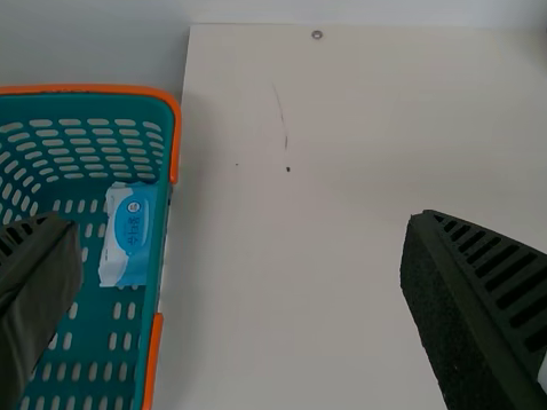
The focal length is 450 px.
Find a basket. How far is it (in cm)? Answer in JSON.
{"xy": [12, 154], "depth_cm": 55.3}
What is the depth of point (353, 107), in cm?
54.2
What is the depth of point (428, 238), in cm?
10.3
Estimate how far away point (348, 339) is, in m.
0.424
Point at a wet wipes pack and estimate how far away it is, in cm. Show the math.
Position in the image: (131, 202)
Edges: (122, 285), (132, 185)
Apparent size = sqrt((132 - 122)^2 + (285 - 185)^2) = 100 px
Actual size: about 13.1 cm
Depth = focal length * actual size / apparent size = 450 * 13.1 / 100 = 59.0 cm
